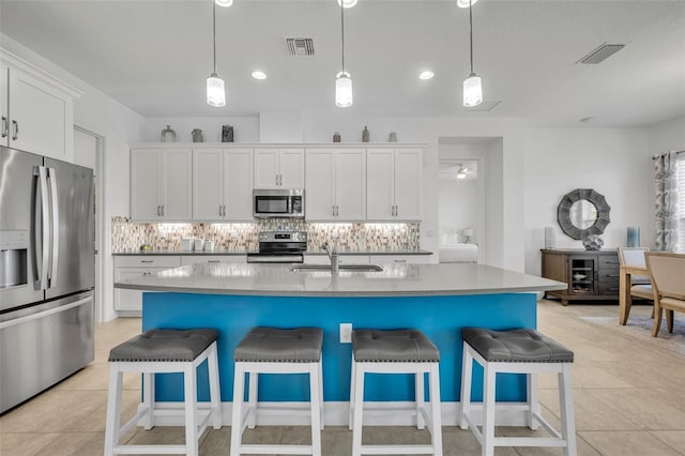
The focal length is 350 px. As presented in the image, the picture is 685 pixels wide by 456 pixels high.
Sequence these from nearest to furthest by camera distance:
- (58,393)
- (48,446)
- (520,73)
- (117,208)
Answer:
(48,446) < (58,393) < (520,73) < (117,208)

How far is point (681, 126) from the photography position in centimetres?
534

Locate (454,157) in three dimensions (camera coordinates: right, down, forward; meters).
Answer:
(1.90, -1.19, 5.88)

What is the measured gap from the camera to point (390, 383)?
2.09 m

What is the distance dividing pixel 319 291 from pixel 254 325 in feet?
2.09

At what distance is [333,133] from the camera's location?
523 cm

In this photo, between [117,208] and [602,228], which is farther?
[602,228]

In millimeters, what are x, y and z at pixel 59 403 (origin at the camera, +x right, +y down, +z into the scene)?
(-1967, 1216, 2412)

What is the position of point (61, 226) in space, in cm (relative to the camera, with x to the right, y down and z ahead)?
(-215, -1, 266)

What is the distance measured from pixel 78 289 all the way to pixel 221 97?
6.80 ft

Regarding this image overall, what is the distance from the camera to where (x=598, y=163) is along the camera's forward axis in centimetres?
596

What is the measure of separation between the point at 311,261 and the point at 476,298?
2.78m

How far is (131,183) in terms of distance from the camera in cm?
488

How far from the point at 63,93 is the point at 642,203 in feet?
26.5

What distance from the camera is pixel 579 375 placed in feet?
9.36

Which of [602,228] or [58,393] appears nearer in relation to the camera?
[58,393]

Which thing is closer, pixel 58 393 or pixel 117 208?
pixel 58 393

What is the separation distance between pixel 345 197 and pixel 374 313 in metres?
2.96

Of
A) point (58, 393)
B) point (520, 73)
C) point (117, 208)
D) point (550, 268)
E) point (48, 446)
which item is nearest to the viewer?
point (48, 446)

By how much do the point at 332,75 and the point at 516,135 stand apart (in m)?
3.20

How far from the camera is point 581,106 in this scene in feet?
15.9

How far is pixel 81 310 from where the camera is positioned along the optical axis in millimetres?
2910

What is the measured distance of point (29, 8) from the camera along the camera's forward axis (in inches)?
104
